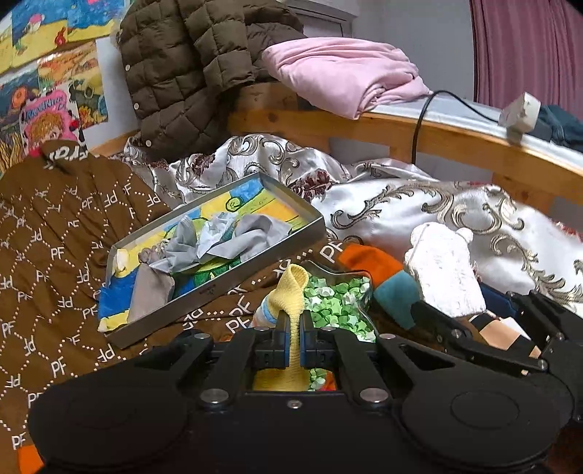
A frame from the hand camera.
Can you tell how far point (194, 293) is from the camera? Use inches.
13.1
Distance from camera: which is greater, point (374, 194) or point (190, 216)?
point (190, 216)
depth from camera for point (507, 325)
Use inches.
9.8
what is distance of point (409, 283) to the camera
Use inches.
11.6
am i right that point (222, 43) is further from camera than point (190, 325)
Yes
